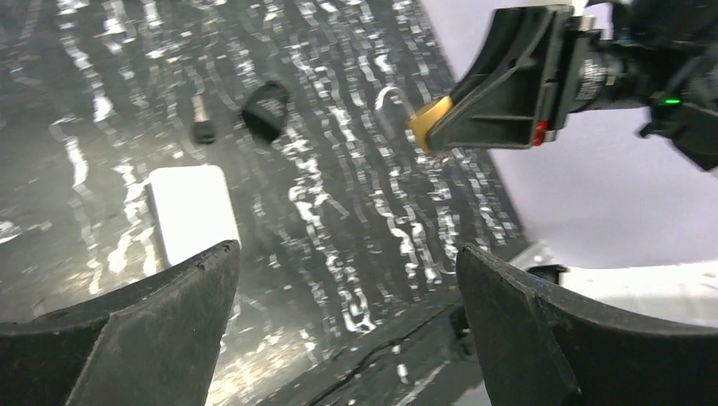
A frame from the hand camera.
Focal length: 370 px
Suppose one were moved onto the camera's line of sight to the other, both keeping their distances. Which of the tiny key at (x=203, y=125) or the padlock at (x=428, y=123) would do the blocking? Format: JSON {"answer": "the padlock"}
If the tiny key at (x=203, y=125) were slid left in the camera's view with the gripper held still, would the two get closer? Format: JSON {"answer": "no"}
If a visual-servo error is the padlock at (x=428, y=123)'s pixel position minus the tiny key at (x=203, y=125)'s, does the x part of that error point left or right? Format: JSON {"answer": "right"}
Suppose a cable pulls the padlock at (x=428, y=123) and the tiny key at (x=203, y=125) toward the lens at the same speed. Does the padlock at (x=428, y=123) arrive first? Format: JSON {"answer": "yes"}
